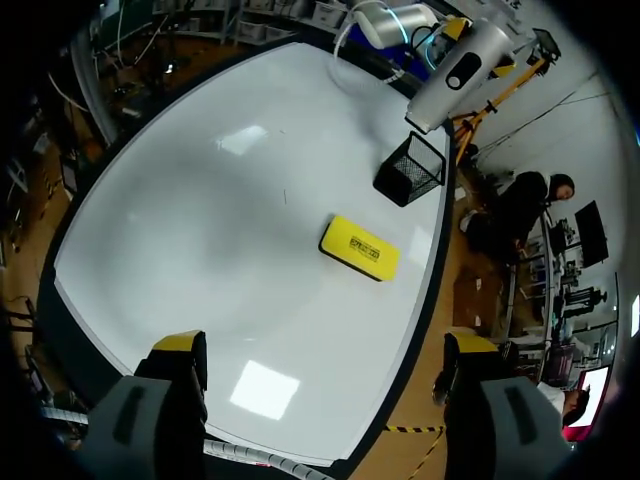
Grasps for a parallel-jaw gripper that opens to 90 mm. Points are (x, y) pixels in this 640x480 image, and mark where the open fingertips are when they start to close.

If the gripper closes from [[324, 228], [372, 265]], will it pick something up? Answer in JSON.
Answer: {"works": false, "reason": "finger_hits_object"}

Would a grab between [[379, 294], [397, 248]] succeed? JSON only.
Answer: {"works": false, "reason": "off_balance"}

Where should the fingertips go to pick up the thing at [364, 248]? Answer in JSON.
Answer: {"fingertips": [[343, 277], [375, 231]]}

